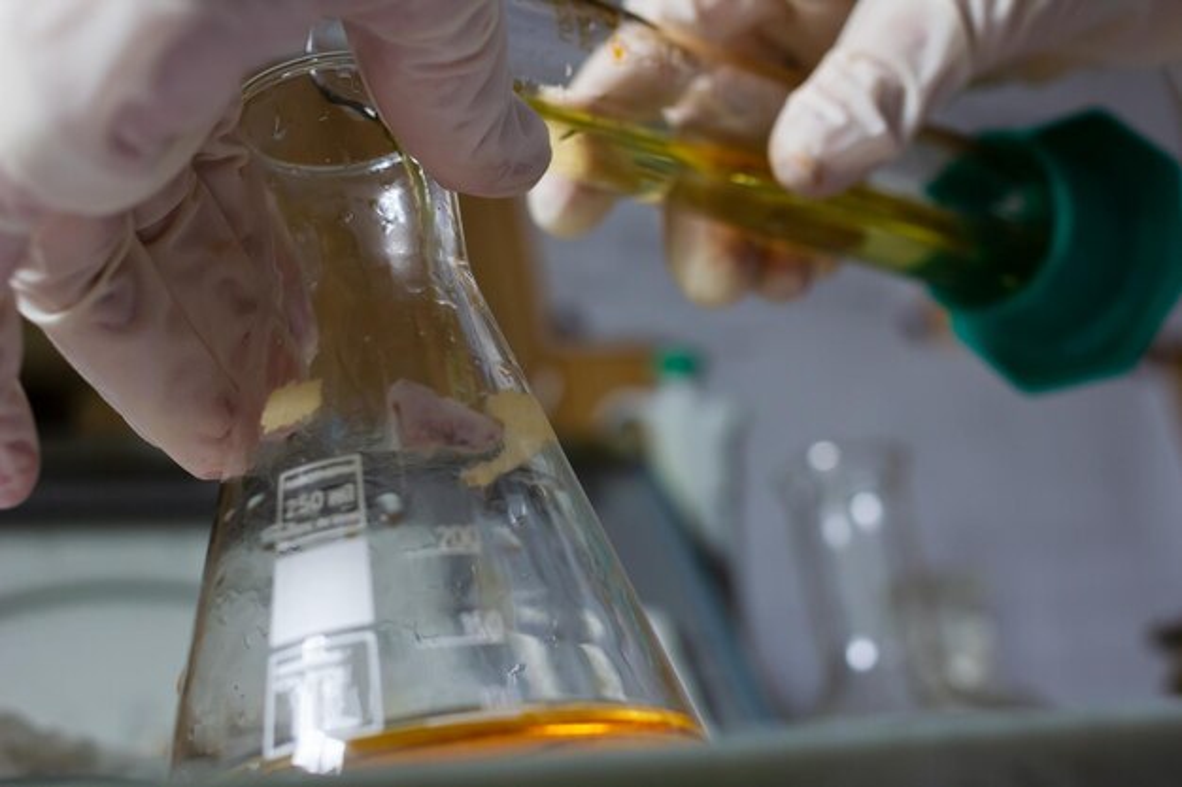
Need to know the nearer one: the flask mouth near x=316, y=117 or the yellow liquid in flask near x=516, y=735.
yellow liquid in flask
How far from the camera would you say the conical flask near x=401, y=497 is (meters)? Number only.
0.423
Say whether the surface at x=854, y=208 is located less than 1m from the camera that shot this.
yes
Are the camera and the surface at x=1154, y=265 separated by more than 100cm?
no
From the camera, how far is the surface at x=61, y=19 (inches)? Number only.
14.6
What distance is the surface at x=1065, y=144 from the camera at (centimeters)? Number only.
65.7
